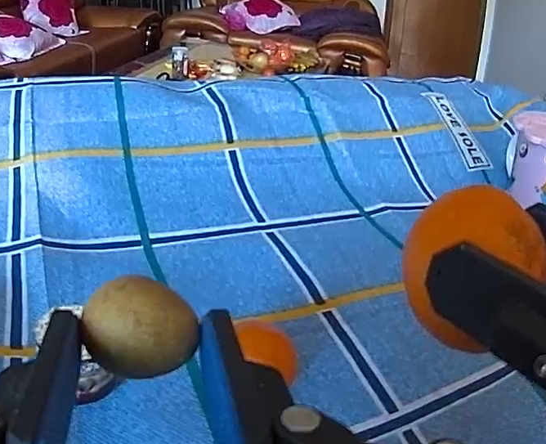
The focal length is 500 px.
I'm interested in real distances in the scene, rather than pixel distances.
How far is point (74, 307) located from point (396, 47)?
4.270 metres

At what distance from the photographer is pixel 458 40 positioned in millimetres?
3964

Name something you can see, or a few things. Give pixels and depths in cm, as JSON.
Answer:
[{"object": "blue checked cloth", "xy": [71, 212], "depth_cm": 29.3}, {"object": "brownish-green round fruit", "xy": [140, 326], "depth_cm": 11.0}, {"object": "small orange fruit", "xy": [268, 349], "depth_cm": 19.8}]

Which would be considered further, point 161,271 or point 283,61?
point 283,61

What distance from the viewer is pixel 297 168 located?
0.381 metres

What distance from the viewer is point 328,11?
335.5 centimetres

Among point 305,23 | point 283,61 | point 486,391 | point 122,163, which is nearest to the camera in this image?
point 486,391

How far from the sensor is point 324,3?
3.516 metres

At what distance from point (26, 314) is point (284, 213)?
181 mm

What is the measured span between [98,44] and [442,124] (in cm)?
261.2

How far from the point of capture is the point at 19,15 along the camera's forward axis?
8.080 feet

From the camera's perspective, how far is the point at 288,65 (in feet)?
6.553

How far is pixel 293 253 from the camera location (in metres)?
0.303

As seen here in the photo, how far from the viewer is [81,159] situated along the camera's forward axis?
319 mm

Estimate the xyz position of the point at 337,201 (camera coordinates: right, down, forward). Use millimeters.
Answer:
(48, -14, 365)

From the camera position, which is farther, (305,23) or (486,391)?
(305,23)

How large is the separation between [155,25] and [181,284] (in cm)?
343.1

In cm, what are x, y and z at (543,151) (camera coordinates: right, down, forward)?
(21.0, -4.8, 33.8)
